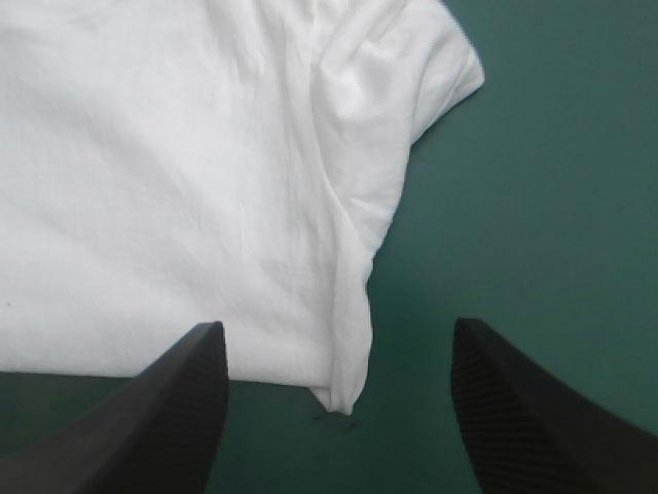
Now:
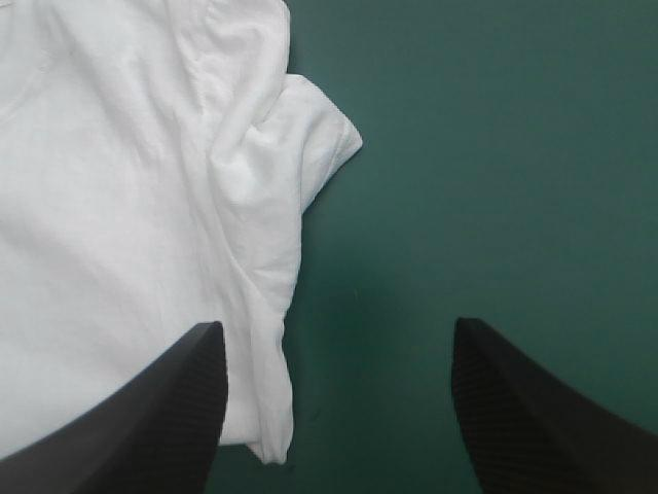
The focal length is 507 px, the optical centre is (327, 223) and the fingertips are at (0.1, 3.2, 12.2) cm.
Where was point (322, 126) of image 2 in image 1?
[446, 49]
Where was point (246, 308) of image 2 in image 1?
[335, 239]
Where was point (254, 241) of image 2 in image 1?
[355, 165]
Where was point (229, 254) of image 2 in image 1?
[324, 179]
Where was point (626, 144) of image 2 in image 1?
out of view
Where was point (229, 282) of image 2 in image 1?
[319, 211]
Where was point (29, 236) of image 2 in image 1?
[115, 136]
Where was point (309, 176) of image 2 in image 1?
[423, 105]
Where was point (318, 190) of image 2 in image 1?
[428, 125]
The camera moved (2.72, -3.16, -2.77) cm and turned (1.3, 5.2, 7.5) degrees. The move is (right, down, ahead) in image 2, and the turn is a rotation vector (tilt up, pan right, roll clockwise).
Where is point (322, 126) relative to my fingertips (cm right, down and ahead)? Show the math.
Same point in image 1: (446, 49)
Lens distortion: small
With the camera's turn undone = (446, 49) rotated by (-1.3, -5.2, -7.5) degrees = (375, 53)
Parallax in y = 53 − 126 = -73 px
Pixels from centre = 53 − 223 = -170 px
Depth = (focal length × move down − pixels from centre × move ahead) ÷ parallax = (507 × (-3.16) − (-170) × (-2.77)) ÷ (-73) = (-1602.12 − 470.9) ÷ (-73) = -2073.02 ÷ (-73) = 28.4 cm
Right of the camera = (x − centre x) × depth ÷ focal length = (322 − 327) × 28.4 ÷ 507 = -0.3 cm
Down from the camera = (y − centre y) × depth ÷ focal length = (126 − 223) × 28.4 ÷ 507 = -5.4 cm
From the fingertips = (right, down, depth) − fingertips = (-0.3, -5.4, 28.4) − (0.1, 3.2, 12.2) = (-0.4, -8.6, 16.2) cm
Between the fingers? no
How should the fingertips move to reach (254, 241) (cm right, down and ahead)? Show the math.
Same point in image 1: (355, 165)
Lens distortion: small
With the camera's turn undone = (355, 165) rotated by (-1.3, -5.2, -7.5) degrees = (302, 176)
Parallax in y = 176 − 241 = -65 px
Pixels from centre = 176 − 223 = -47 px
Depth = (focal length × move down − pixels from centre × move ahead) ÷ parallax = (507 × (-3.16) − (-47) × (-2.77)) ÷ (-65) = (-1602.12 − 130.19) ÷ (-65) = -1732.31 ÷ (-65) = 26.7 cm
Right of the camera = (x − centre x) × depth ÷ focal length = (254 − 327) × 26.7 ÷ 507 = -3.8 cm
Down from the camera = (y − centre y) × depth ÷ focal length = (241 − 223) × 26.7 ÷ 507 = 0.9 cm
From the fingertips = (right, down, depth) − fingertips = (-3.8, 0.9, 26.7) − (0.1, 3.2, 12.2) = (-3.9, -2.3, 14.5) cm
Between the fingers? no
